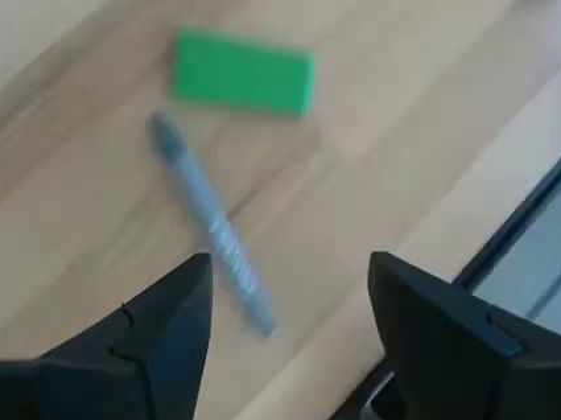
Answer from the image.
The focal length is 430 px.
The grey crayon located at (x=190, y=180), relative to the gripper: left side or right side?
Left.
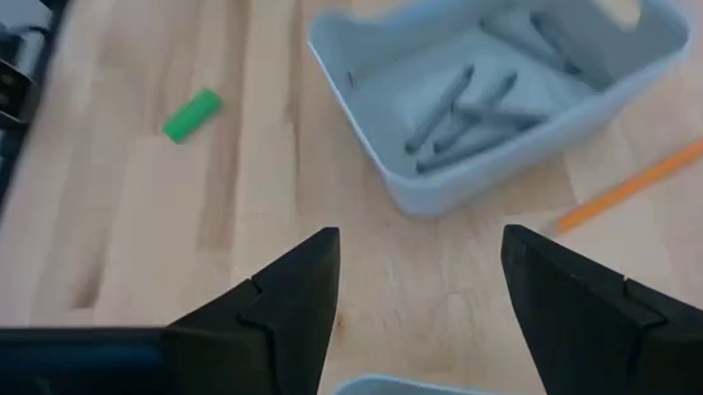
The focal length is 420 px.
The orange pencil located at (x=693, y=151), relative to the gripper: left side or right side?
Right.
